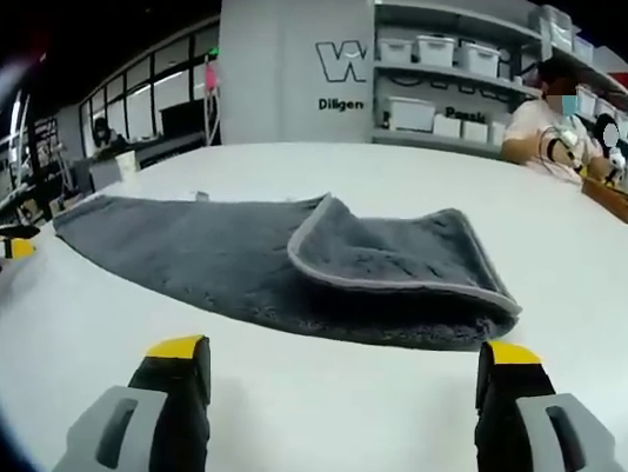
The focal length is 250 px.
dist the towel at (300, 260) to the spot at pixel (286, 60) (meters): 2.7
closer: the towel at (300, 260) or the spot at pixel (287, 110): towel at (300, 260)
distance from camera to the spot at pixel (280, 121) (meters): 2.4
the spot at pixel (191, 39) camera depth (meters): 2.6
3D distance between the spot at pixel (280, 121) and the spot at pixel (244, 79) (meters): 0.6
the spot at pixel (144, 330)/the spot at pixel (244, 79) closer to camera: spot at pixel (144, 330)
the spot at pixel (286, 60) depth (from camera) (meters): 2.1
